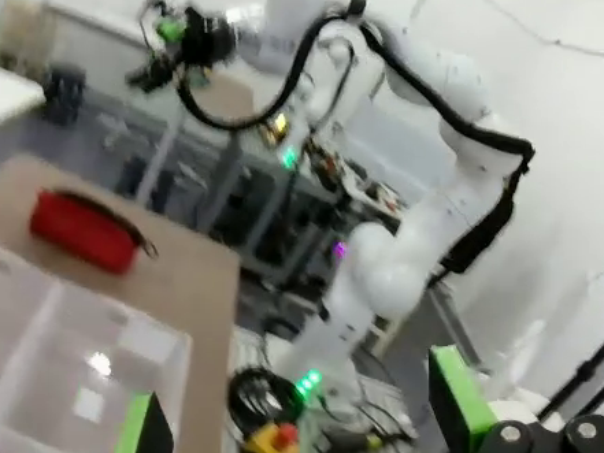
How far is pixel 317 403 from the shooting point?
1036mm

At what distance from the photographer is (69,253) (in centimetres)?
84.4

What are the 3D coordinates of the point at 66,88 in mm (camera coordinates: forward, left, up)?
(3359, 1760, 1050)

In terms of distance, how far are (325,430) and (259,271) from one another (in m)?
1.878

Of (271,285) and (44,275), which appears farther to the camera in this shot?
(271,285)

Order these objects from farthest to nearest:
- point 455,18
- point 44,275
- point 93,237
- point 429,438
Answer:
point 455,18
point 429,438
point 93,237
point 44,275

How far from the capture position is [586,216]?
10.082 feet

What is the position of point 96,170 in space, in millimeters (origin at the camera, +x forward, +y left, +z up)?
(3194, 1400, 389)

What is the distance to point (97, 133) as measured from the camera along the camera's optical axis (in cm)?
374.6

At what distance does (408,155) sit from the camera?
2.719m

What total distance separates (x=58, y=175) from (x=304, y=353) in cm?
68.6

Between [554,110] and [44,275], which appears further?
[554,110]

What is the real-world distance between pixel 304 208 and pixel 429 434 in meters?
1.913

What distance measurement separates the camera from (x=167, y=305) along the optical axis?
2.888 feet

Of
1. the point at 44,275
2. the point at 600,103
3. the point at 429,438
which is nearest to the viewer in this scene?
the point at 44,275

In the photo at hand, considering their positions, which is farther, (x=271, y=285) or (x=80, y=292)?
(x=271, y=285)

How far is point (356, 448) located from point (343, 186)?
1.792 m

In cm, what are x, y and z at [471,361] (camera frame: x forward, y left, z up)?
(343.6, -125.7, -99.0)

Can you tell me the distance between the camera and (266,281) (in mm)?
2959

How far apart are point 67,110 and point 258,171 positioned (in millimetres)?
1780

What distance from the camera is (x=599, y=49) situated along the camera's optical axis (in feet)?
11.666

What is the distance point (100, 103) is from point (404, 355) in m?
3.231

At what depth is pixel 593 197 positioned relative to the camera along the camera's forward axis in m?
3.080
